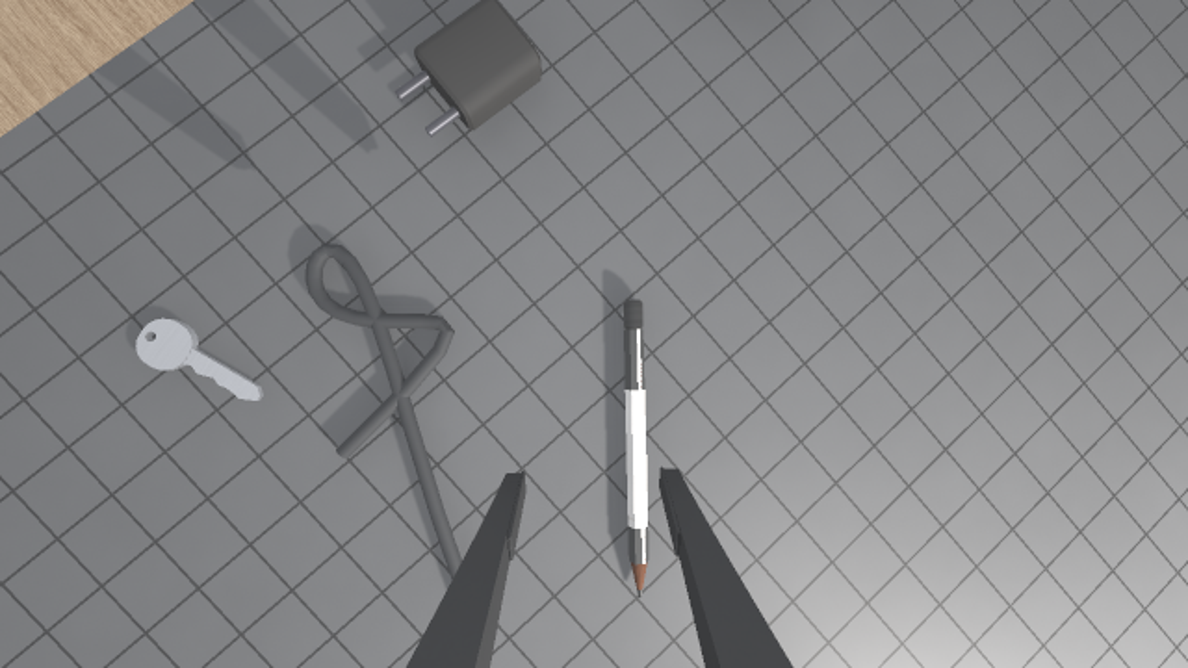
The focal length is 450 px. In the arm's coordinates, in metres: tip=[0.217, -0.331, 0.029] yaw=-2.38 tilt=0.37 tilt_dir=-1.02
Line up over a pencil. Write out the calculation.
Pencil: pixel (635, 440)
Going straight down, the gripper lands at: (579, 436)
Offset right in the picture ≈ 0.023 m
Offset up in the picture ≈ -0.001 m
Picture right, in the arm's axes = (cos(yaw), sin(yaw)) = (cos(-2.38), sin(-2.38)) = (-0.724, -0.690)
Picture up, in the arm's axes = (-sin(yaw), cos(yaw)) = (0.690, -0.724)
Move = offset right × picture right + offset up × picture up = 0.023 × (-0.724, -0.690) + (-0.001) × (0.690, -0.724) = (-0.017, -0.015) m
Target = tip + move = (0.217, -0.331) + (-0.017, -0.015) = (0.200, -0.346) m
Distance to move = √((-0.017)² + (-0.015)²) = 0.023 m
Lined up already (within 0.02 m)? 0.023 ≥ 0.02, so no
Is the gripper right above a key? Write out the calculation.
Key: pixel (184, 351)
Going straight down, the gripper lands at: (579, 436)
Offset right in the picture ≈ -0.158 m
Offset up in the picture ≈ 0.042 m
Picture right, in the arm's axes = (cos(yaw), sin(yaw)) = (cos(-2.38), sin(-2.38)) = (-0.724, -0.690)
Picture up, in the arm's axes = (-sin(yaw), cos(yaw)) = (0.690, -0.724)
Move = offset right × picture right + offset up × picture up = -0.158 × (-0.724, -0.690) + 0.042 × (0.690, -0.724) = (0.143, 0.079) m
Target = tip + move = (0.217, -0.331) + (0.143, 0.079) = (0.360, -0.252) m
Distance to move = √(0.143² + 0.079²) = 0.163 m
Lined up (within 0.02 m)? 0.163 ≥ 0.02, so no
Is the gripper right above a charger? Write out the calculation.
Charger: pixel (476, 65)
Going straight down, the gripper lands at: (579, 436)
Offset right in the picture ≈ -0.039 m
Offset up in the picture ≈ 0.152 m
Picture right, in the arm's axes = (cos(yaw), sin(yaw)) = (cos(-2.38), sin(-2.38)) = (-0.724, -0.690)
Picture up, in the arm's axes = (-sin(yaw), cos(yaw)) = (0.690, -0.724)
Move = offset right × picture right + offset up × picture up = -0.039 × (-0.724, -0.690) + 0.152 × (0.690, -0.724) = (0.133, -0.083) m
Target = tip + move = (0.217, -0.331) + (0.133, -0.083) = (0.350, -0.414) m
Distance to move = √(0.133² + (-0.083)²) = 0.157 m
Lined up (within 0.02 m)? 0.157 ≥ 0.02, so no
